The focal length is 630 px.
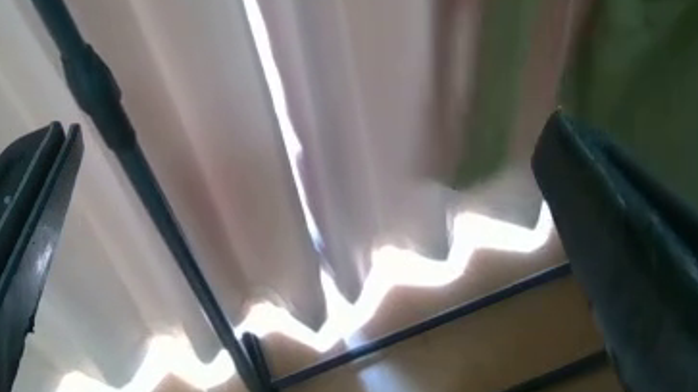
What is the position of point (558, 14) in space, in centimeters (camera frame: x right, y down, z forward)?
(19.1, -17.0, 60.7)

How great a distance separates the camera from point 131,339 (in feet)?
3.450

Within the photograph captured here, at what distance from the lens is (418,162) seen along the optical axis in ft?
3.142

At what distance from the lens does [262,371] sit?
1.109m

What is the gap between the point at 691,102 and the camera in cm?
59.9

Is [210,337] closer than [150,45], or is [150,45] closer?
[150,45]

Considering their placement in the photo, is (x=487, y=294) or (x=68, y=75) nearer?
(x=68, y=75)

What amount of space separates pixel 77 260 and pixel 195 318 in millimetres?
270

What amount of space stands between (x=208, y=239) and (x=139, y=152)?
464 mm

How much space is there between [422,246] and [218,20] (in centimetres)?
63.9

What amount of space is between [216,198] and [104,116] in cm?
45.3

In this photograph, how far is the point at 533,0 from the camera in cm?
59.4

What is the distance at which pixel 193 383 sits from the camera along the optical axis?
1.130 meters

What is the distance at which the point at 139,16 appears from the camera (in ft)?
2.098

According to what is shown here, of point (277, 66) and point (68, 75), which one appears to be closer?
point (68, 75)

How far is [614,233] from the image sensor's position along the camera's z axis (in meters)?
0.122

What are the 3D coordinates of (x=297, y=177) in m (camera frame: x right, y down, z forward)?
(-0.075, -0.027, 0.869)

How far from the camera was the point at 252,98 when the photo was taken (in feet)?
2.386

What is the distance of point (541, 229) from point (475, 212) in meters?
0.148

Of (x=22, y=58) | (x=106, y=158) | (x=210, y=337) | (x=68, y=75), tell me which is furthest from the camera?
(x=210, y=337)

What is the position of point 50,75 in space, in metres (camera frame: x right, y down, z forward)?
(-0.301, -0.122, 0.594)

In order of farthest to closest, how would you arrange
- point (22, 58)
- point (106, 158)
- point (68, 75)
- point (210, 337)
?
point (210, 337) > point (106, 158) > point (22, 58) > point (68, 75)

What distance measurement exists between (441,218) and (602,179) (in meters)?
0.965
